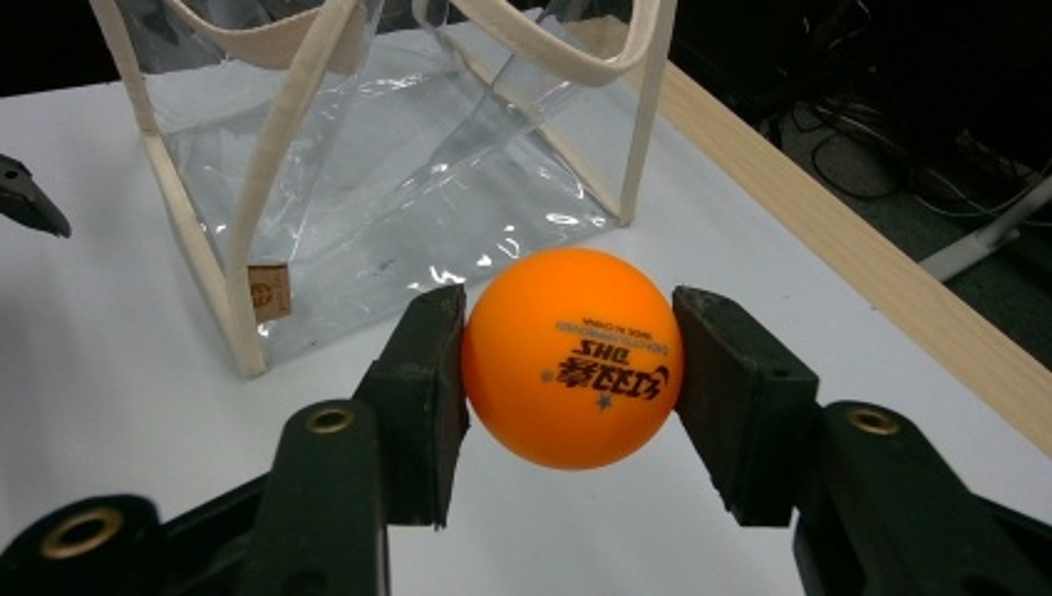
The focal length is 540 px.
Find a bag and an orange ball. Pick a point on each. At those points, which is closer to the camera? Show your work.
Bag: pixel (393, 142), depth ~ 38.1 cm
Orange ball: pixel (571, 351), depth ~ 6.8 cm
Compare the depths: 6.8 < 38.1
Answer: orange ball
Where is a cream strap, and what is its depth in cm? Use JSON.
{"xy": [586, 68], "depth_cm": 16.5}
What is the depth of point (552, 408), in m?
0.07
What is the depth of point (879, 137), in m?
1.56
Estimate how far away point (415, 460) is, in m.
0.07
